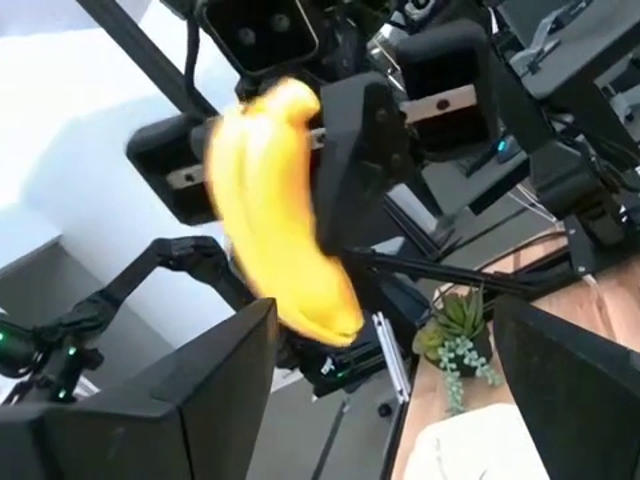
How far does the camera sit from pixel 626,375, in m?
0.061 m
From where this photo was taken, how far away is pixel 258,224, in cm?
12.8 cm
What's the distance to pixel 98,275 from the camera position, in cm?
359.2 cm
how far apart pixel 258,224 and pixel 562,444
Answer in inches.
3.6 in
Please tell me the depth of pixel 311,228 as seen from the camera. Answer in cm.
13.3 cm
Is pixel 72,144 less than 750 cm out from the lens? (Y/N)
Y
